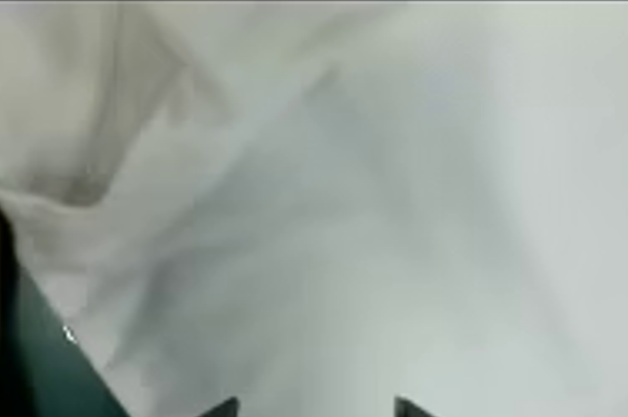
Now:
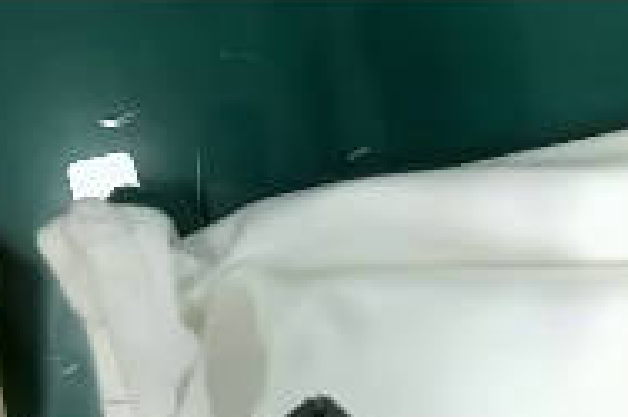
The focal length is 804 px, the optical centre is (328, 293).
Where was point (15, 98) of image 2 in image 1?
out of view
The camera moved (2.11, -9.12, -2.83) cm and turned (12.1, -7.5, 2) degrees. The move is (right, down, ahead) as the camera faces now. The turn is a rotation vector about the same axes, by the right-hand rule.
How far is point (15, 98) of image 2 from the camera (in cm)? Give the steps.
Match in image 1: out of view, so can't triangulate
Depth by eye ≈ 23.9 cm
